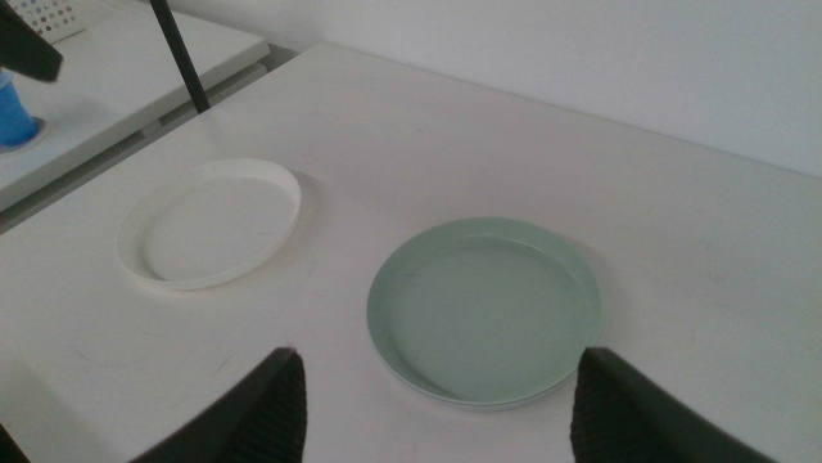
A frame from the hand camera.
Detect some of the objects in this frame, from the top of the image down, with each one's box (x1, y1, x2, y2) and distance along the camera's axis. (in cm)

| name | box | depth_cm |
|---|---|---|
| white plate | [118, 158, 301, 289] | 61.1 |
| green plate | [367, 217, 601, 409] | 47.2 |

